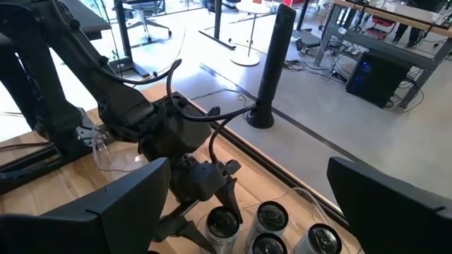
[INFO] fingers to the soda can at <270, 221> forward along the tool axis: 8 inches
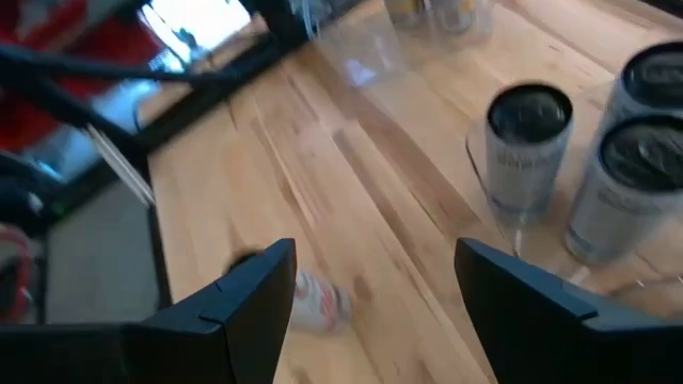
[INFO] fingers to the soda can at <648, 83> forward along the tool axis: 5 inches
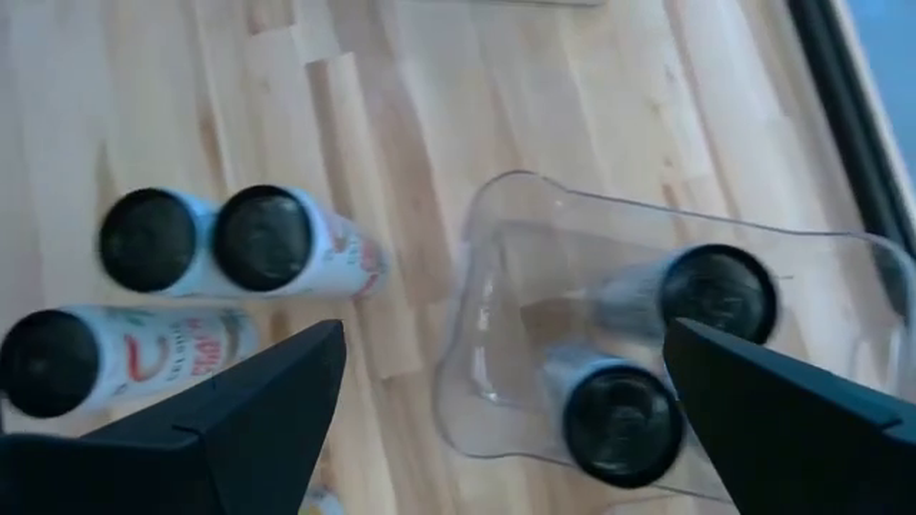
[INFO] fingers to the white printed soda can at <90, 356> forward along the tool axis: 4 inches
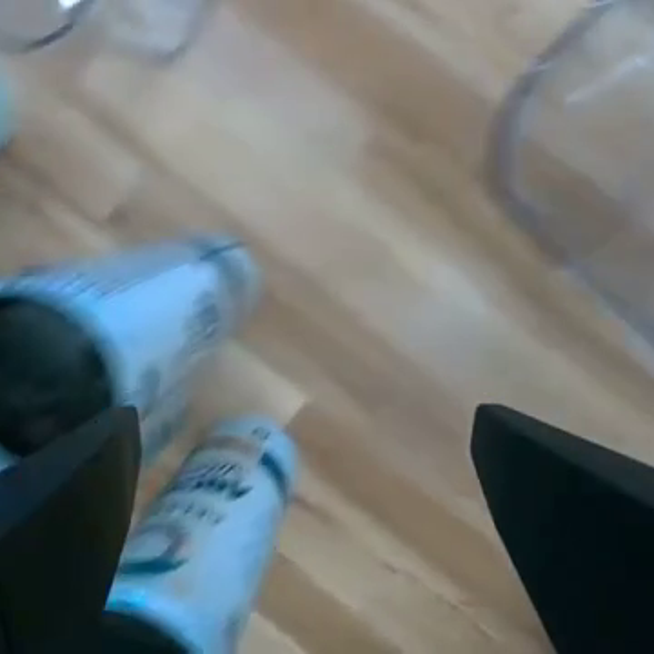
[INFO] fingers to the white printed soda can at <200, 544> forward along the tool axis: 3 inches
